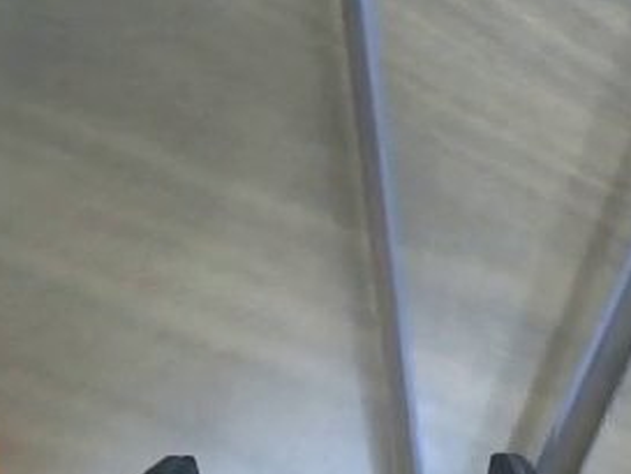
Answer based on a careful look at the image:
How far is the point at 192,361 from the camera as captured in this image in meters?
0.238

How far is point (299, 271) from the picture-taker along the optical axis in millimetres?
242

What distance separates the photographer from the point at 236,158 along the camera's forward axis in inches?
9.30

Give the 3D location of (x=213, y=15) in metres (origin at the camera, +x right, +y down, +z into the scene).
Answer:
(-0.025, -0.054, 0.233)

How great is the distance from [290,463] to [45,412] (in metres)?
0.067

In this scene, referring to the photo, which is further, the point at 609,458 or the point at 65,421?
the point at 609,458

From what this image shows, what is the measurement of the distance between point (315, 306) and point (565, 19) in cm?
10.2

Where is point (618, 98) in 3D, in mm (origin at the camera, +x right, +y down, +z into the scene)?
(84, -38, 256)

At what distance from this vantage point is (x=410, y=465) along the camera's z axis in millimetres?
253

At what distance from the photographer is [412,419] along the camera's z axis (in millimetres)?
252

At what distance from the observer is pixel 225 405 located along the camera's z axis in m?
0.241

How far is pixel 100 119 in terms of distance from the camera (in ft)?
0.751

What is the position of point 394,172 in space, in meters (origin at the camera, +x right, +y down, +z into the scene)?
(0.021, -0.017, 0.245)

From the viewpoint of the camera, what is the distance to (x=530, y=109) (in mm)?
251

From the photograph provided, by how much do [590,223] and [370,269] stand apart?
6.6 cm

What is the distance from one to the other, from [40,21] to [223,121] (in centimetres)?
4.8

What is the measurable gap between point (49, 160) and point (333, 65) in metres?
0.075

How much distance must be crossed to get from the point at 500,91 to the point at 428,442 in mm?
99

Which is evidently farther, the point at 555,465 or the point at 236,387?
the point at 555,465

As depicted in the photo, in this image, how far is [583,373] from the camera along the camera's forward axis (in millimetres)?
261

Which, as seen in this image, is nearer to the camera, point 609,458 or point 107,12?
point 107,12
